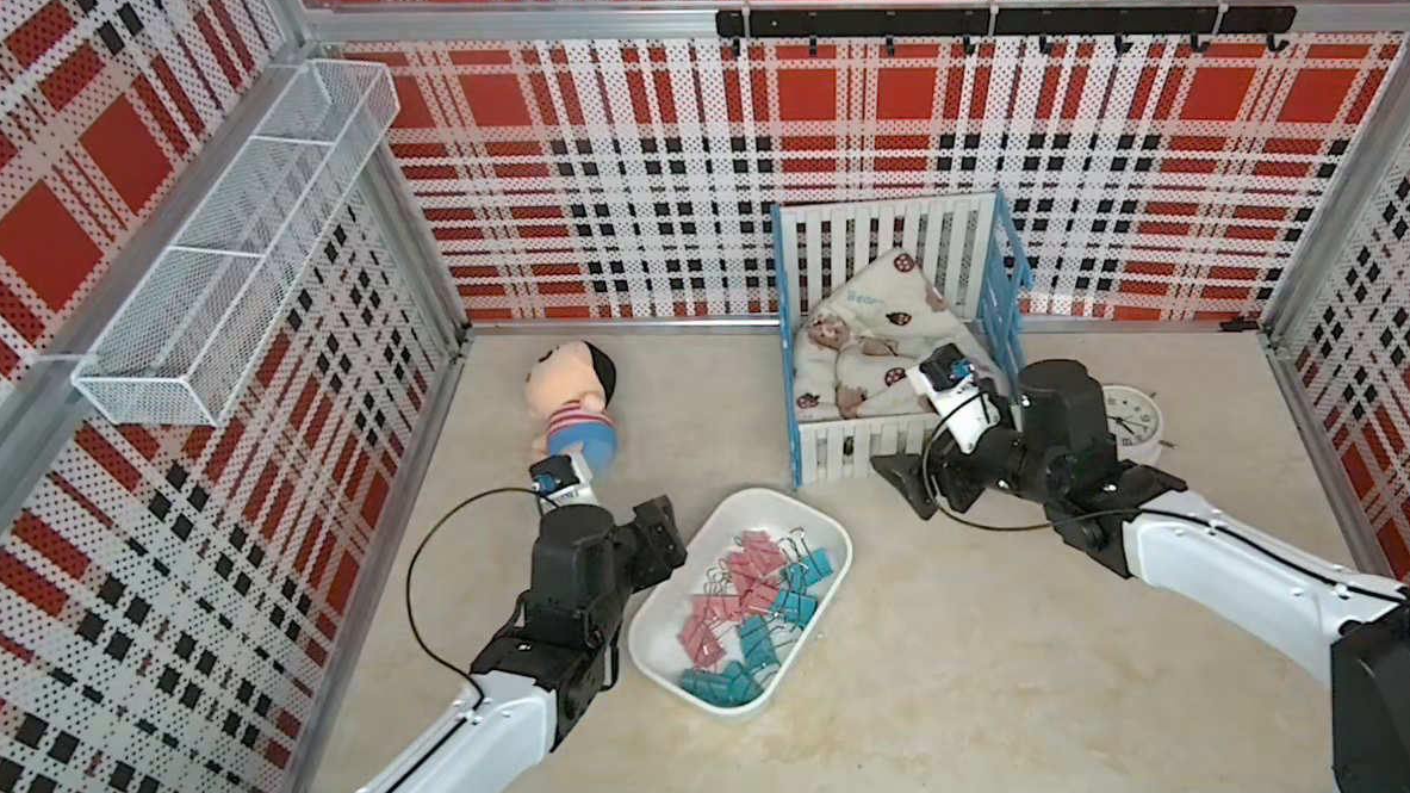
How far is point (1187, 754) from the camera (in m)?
0.863
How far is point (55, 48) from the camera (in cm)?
64.1
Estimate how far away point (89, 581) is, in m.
0.669
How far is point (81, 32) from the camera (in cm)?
66.6
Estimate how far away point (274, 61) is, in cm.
88.7
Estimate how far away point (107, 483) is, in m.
0.684
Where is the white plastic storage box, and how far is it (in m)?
(728, 630), 0.935 m
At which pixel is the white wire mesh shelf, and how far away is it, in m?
(176, 353), 0.694 m
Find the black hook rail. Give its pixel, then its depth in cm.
(1194, 23), 90.4 cm
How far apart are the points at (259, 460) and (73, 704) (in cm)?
27.3
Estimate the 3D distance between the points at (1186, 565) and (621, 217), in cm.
84.9
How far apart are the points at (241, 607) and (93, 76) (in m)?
0.477
